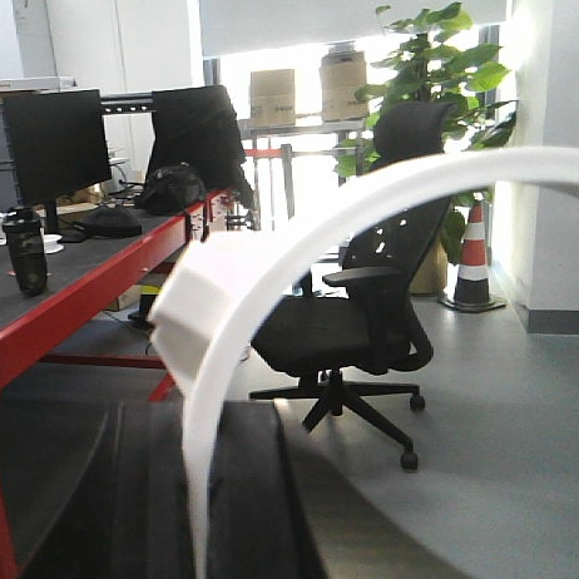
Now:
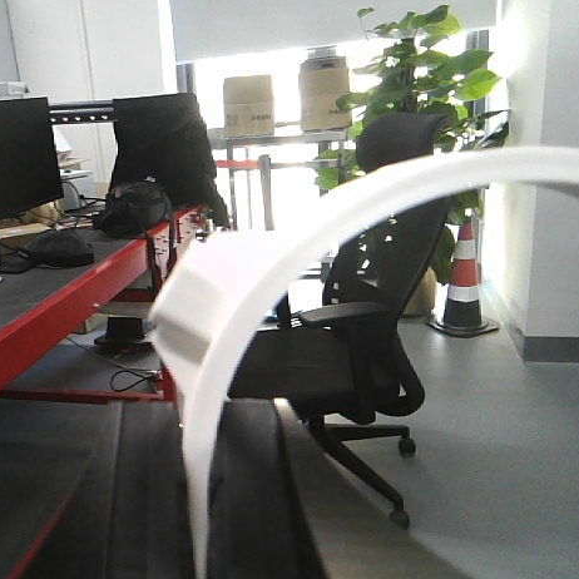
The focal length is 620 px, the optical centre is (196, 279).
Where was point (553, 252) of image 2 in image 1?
[558, 233]
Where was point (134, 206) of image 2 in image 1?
[173, 186]
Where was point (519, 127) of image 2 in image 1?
[526, 116]
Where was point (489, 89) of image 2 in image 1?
[499, 81]
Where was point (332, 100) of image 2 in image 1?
[351, 92]
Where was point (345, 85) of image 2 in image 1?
[363, 78]
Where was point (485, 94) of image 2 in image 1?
[495, 86]
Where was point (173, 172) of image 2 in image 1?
[202, 159]
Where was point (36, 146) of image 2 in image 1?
[89, 133]
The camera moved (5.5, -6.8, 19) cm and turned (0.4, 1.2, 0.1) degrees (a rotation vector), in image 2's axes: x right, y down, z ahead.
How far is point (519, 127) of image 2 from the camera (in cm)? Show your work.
Match in image 1: (526, 116)
Lens distortion: small
With the camera's turn undone = (526, 116) rotated by (-0.4, -1.2, -0.1) degrees = (509, 122)
Shift in x = 509 - 519 = -10 px
Pixels from centre = 509 - 196 = 313 px
Depth = (focal length * move right - pixels from centre * move ahead) / shift = (620 * 5.5 - 313 * 19) / (-10) = (3410 - 5947) / (-10) = -2537 / (-10) = 253.7 cm
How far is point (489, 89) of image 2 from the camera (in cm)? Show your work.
Match in image 1: (499, 81)
Lens distortion: small
With the camera's turn undone = (499, 81) rotated by (-0.4, -1.2, -0.1) degrees = (482, 87)
Shift in x = 482 - 489 = -7 px, too small to triangulate
Depth by eye ≈ 271.3 cm
